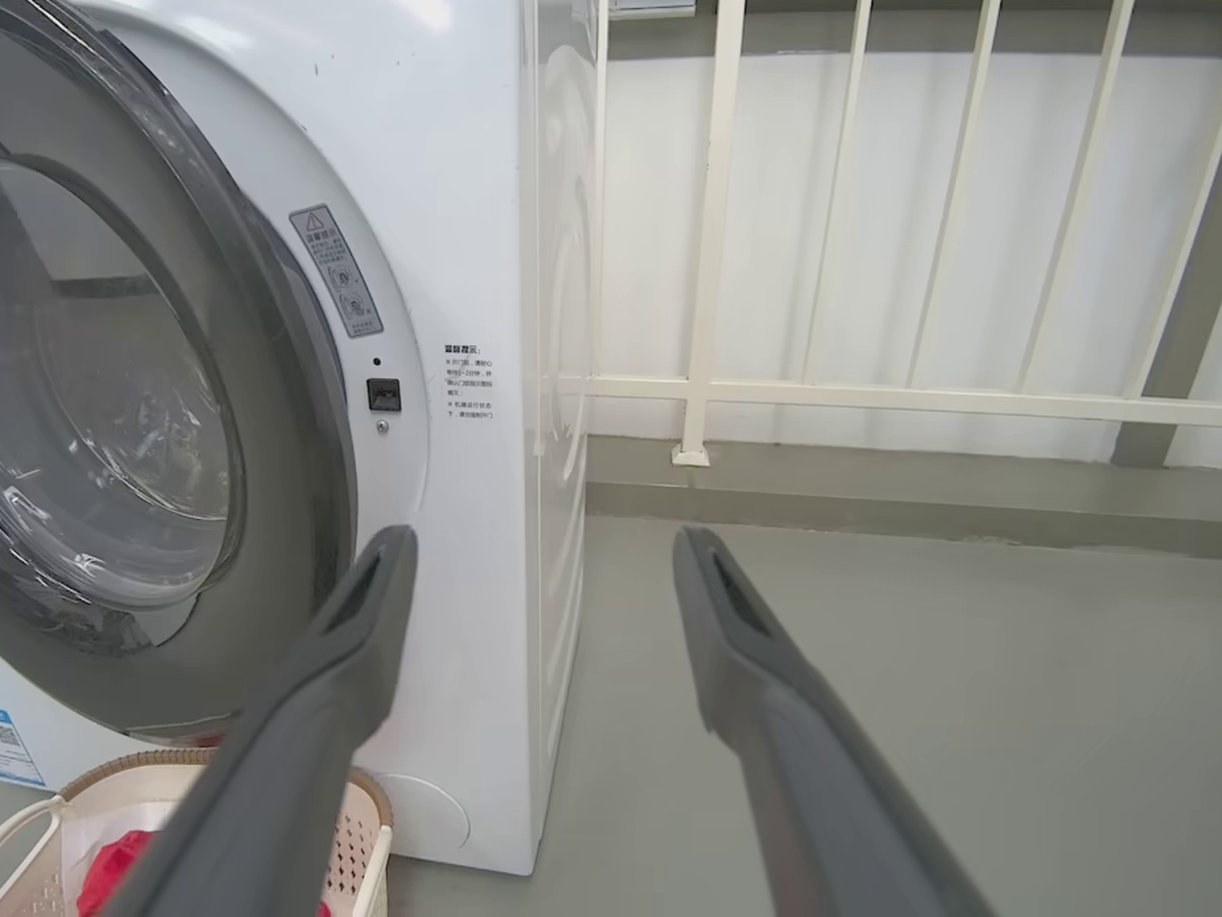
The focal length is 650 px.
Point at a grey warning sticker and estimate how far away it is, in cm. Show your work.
Pixel: (335, 273)
Edge pixels: (307, 210), (371, 334)
Span in pixels = sqrt((371 - 307)^2 + (334 - 210)^2) = 140 px
Physical span: about 8.7 cm
Depth = focal length * physical span / span in pixels = 650 * 8.7 / 140 = 40.4 cm
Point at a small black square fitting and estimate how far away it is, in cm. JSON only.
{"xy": [384, 394], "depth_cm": 45.4}
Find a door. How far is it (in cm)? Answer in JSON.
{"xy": [64, 373], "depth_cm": 53.8}
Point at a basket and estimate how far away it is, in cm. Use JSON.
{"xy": [77, 793], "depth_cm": 56.8}
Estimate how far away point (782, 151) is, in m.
1.256
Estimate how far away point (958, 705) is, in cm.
83.6
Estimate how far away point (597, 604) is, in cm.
105.3
